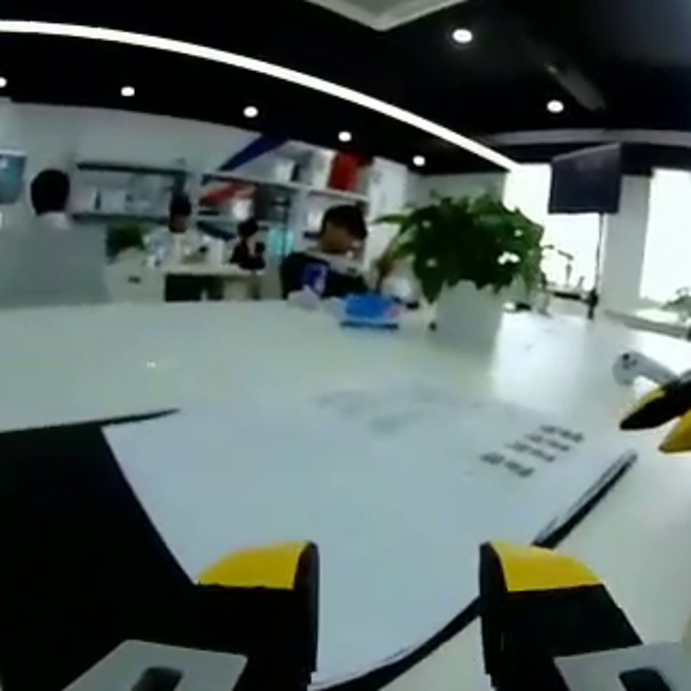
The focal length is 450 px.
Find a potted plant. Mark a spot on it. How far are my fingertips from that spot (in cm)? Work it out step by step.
Where the fingertips would meet: at (382, 531), depth ≈ 12.4 cm
Potted plant: at (468, 246), depth ≈ 82.5 cm
Ahead = object depth − fingertip depth = 82.5 − 12.4 = 70.1 cm
Right of the fingertips ≈ 14.6 cm
Down from the fingertips ≈ -25.9 cm
Straight-line distance = √(ahead² + right² + down²) = √(70.1² + 14.6² + (-25.9)²) = 76.1 cm
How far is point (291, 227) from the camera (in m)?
4.723
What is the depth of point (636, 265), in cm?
460.6
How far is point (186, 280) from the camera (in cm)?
322.9
